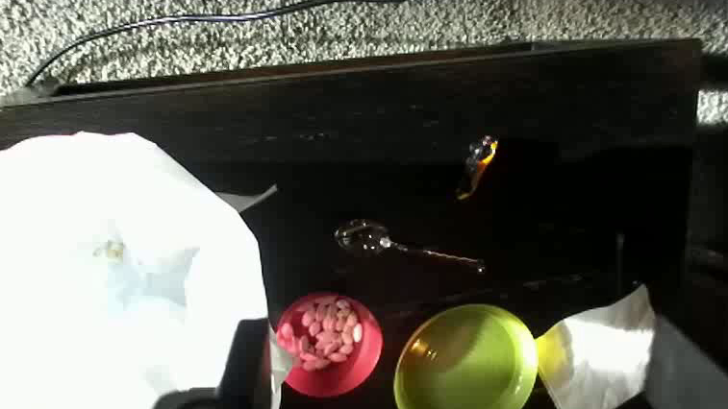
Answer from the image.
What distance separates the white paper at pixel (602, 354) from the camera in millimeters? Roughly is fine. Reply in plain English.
Roughly 904 millimetres.
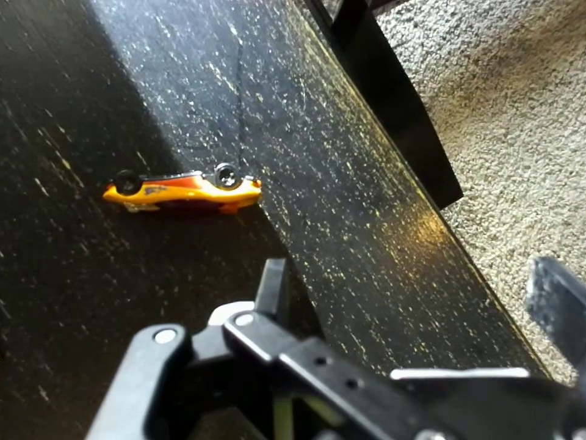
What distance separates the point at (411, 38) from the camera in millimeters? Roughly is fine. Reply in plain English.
Roughly 721 millimetres.
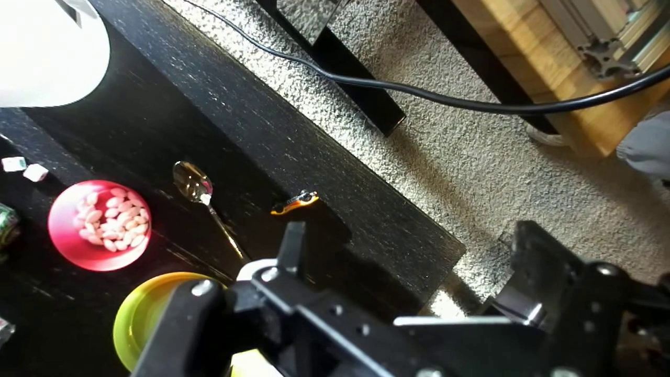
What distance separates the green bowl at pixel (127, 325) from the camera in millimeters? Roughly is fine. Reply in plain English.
Roughly 560 millimetres.
